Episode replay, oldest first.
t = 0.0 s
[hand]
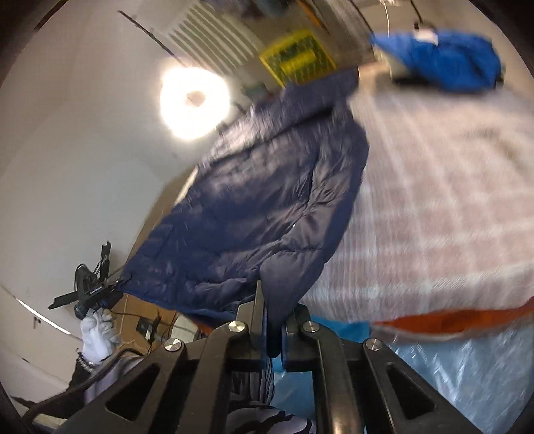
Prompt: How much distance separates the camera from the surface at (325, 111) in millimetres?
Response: 331mm.

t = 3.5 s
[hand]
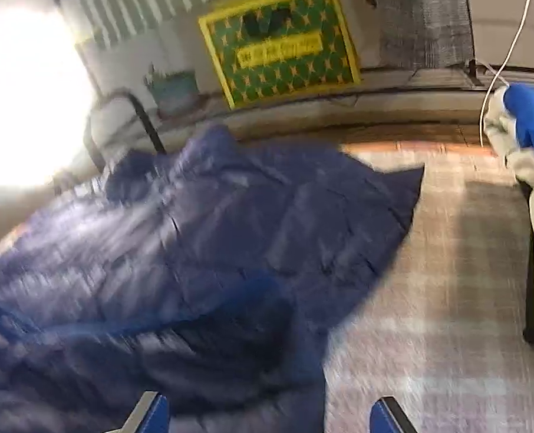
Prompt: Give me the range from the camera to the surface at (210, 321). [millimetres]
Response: 210mm.

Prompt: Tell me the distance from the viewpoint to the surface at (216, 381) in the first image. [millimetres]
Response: 49mm.

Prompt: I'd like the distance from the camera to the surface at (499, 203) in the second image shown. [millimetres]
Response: 272mm.

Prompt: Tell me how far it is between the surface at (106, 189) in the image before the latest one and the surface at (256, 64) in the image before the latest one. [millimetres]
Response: 2382mm.

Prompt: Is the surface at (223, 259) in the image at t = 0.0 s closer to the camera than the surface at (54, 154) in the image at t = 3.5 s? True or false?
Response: True.

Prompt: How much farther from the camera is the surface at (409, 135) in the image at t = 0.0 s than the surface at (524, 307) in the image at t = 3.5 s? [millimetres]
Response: 29mm.

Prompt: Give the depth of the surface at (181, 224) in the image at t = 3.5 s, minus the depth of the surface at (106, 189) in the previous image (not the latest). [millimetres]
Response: -1744mm.

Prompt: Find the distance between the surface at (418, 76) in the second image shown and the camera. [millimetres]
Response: 861mm.

